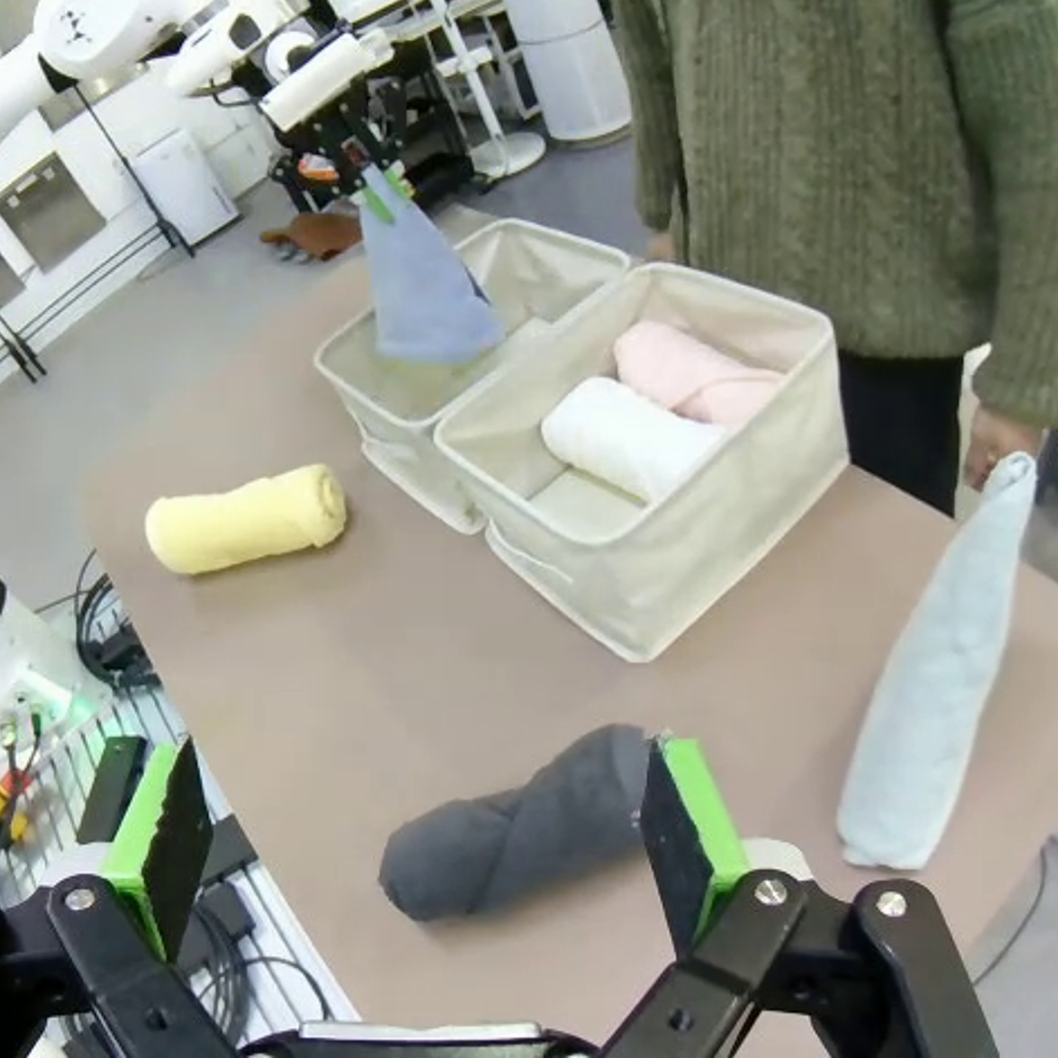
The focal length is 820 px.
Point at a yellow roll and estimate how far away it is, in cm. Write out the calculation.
Pixel: (284, 513)
Opposite edges: (239, 488), (255, 559)
Span in pixels = √((255 - 239)² + (559 - 488)²) = 73 px
Actual span ≈ 7.5 cm
Distance = focal length × actual span / span in pixels = 820 × 7.5 / 73 = 84.2 cm
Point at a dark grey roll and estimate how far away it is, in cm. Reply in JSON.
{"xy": [484, 854], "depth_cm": 49.1}
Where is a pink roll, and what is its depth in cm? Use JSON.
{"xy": [683, 374], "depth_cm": 68.0}
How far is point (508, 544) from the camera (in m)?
0.684
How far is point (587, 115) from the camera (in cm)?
302.7
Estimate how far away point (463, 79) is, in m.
3.221
